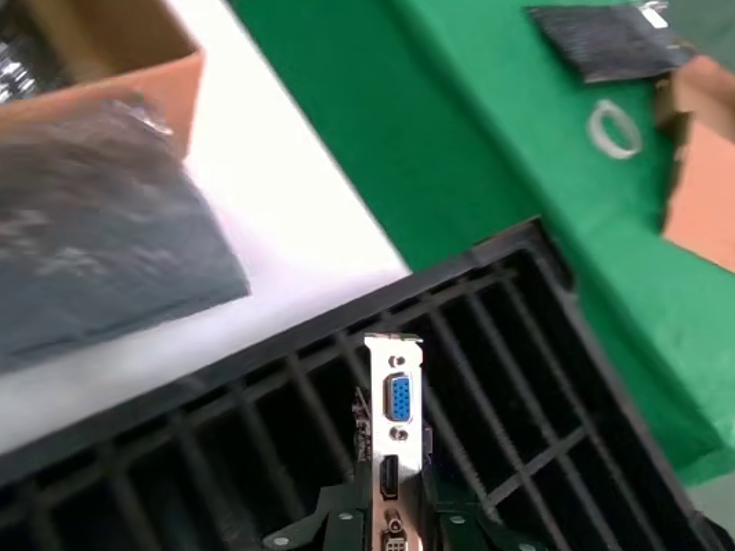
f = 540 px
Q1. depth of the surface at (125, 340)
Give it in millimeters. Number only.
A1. 433

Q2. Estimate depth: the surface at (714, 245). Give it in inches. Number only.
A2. 33.2

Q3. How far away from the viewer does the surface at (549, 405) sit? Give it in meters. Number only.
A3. 0.431

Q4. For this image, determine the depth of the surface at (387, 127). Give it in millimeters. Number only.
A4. 899

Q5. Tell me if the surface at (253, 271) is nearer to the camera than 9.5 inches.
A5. No

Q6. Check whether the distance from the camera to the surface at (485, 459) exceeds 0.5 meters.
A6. No

